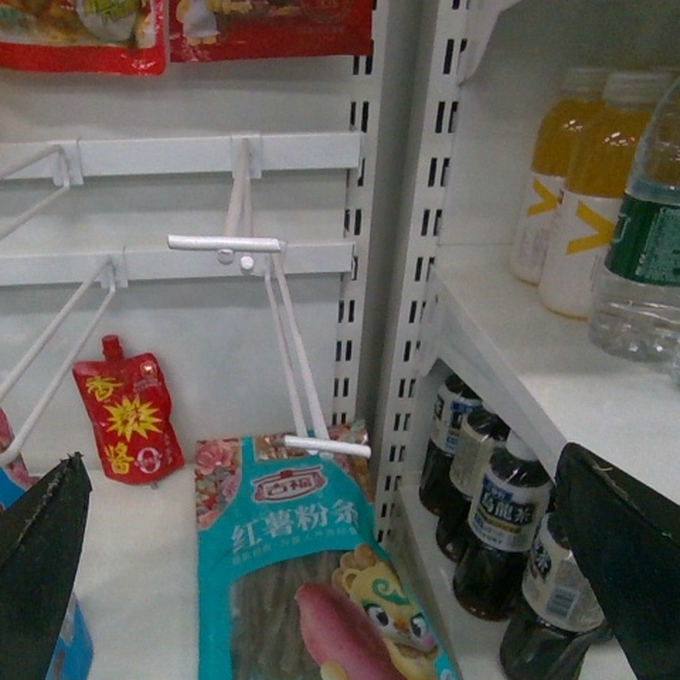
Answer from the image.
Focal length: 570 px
In the wrist camera frame, the gripper points at the teal snack bag seen at [303, 601] by going down.
The teal snack bag seen at [303, 601] lies ahead of the gripper tips, along the gripper axis, by 226 millimetres.
